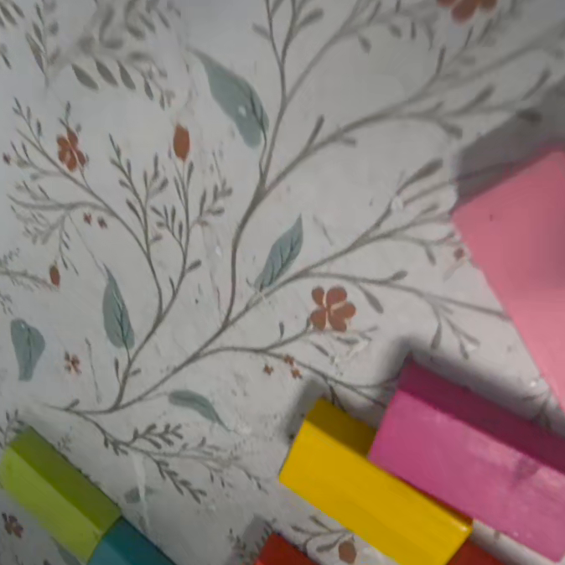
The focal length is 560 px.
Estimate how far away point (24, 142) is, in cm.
20.8
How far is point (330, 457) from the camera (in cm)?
18.3
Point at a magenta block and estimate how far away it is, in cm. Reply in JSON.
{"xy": [451, 443], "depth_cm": 16.2}
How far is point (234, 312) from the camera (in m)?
0.196
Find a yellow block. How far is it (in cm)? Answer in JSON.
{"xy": [328, 470], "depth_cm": 18.5}
